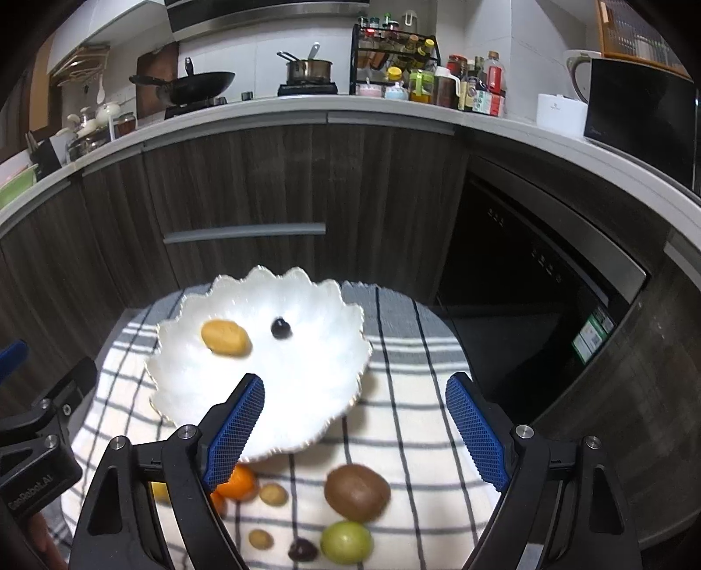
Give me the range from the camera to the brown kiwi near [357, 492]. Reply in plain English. The camera is 194 mm from the brown kiwi near [357, 492].
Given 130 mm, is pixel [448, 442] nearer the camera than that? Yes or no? no
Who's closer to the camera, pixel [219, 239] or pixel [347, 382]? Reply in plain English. It's pixel [347, 382].
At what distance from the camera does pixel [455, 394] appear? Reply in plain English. Maybe 100 mm.
